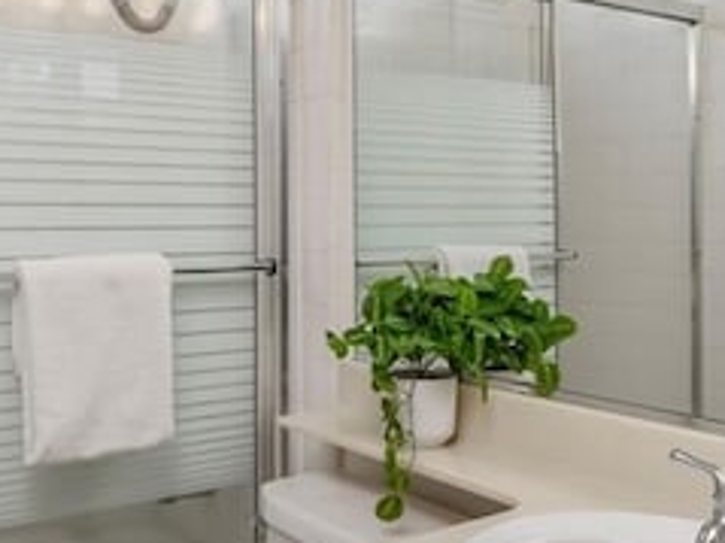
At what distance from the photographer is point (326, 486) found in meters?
1.70

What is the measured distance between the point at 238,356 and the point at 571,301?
2.57ft

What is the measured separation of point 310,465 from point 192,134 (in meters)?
0.74

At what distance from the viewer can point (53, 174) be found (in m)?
1.67

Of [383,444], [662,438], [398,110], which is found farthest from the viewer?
[398,110]

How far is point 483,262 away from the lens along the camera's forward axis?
1650 mm

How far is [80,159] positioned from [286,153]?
0.45m

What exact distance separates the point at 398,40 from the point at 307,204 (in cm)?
39

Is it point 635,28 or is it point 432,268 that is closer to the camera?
point 635,28

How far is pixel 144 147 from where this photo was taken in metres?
1.79

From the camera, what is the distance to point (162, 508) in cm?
191

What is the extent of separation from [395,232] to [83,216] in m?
0.61

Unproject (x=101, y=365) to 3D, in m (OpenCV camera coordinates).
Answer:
(-0.50, 0.18, 1.71)

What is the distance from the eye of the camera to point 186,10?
1833mm

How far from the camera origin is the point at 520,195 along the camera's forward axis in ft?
5.23

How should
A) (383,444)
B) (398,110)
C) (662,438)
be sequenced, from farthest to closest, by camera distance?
(398,110), (383,444), (662,438)

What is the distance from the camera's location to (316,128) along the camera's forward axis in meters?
1.87

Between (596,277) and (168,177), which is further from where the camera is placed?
(168,177)

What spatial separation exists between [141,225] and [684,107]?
1037mm

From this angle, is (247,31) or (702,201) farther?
(247,31)

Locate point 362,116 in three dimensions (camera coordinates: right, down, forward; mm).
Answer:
(-5, -315, 1805)

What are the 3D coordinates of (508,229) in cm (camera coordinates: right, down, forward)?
(25, -8, 162)

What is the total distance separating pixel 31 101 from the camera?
1642mm
